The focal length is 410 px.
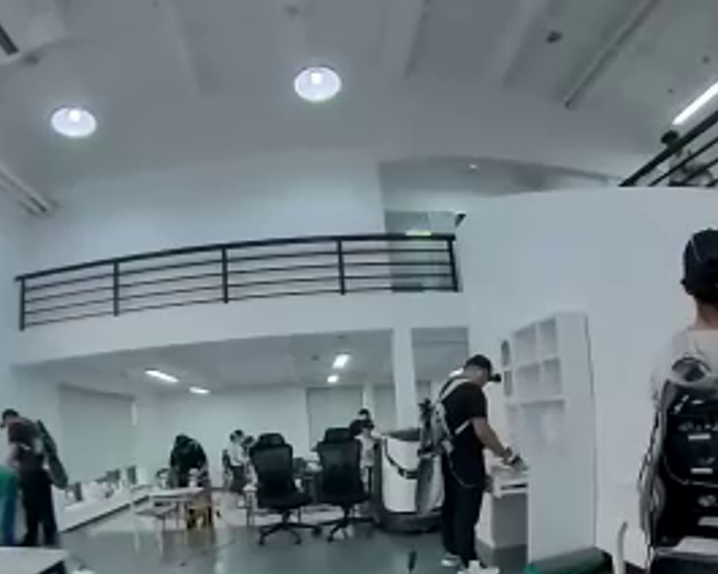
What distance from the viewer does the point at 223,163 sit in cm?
555.1

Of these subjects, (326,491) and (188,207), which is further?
(188,207)

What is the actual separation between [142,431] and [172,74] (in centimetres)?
509.7

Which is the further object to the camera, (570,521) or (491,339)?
(491,339)

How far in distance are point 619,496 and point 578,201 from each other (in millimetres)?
2201

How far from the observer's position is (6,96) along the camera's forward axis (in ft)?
13.838

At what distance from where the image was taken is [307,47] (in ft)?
16.762

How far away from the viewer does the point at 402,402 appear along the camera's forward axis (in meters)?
4.721

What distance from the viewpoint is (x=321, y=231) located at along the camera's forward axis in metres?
5.362

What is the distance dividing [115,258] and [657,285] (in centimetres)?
561.1

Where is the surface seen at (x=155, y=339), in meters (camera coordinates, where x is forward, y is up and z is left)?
(4.542, -0.532, 2.418)

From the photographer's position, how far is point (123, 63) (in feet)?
14.801

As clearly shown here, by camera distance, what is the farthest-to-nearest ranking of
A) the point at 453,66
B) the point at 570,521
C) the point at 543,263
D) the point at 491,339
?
1. the point at 453,66
2. the point at 491,339
3. the point at 543,263
4. the point at 570,521

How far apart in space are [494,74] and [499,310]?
3.767m

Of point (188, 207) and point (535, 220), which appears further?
point (188, 207)

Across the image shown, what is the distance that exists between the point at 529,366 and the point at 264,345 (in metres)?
3.050

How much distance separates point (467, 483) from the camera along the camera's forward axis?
8.594 ft

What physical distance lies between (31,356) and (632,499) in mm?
6220

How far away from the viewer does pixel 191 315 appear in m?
4.689

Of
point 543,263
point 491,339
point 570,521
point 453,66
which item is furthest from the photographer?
point 453,66

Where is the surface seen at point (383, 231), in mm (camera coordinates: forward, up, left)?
(5483, 723, -315)

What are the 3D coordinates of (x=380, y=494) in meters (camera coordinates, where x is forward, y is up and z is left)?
(3.760, -2.072, -0.250)

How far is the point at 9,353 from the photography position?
418.8 cm
